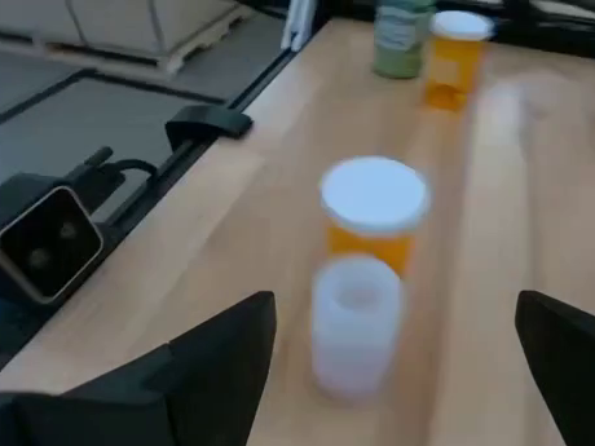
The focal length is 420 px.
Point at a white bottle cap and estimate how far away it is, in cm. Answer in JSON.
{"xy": [454, 25], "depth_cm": 31.8}
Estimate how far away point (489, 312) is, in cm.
21.4
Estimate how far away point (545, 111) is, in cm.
36.2
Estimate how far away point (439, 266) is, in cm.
23.3
